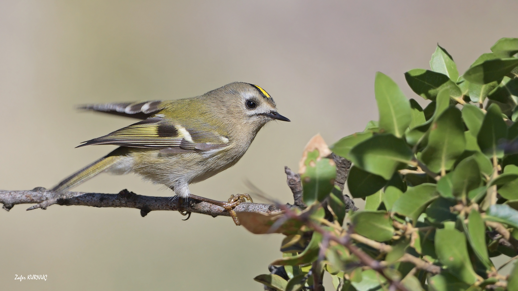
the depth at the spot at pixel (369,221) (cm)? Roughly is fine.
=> 9
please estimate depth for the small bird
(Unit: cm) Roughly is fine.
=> 20
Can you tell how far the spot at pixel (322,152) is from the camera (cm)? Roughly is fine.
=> 9
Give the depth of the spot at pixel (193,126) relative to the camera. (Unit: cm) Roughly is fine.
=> 20
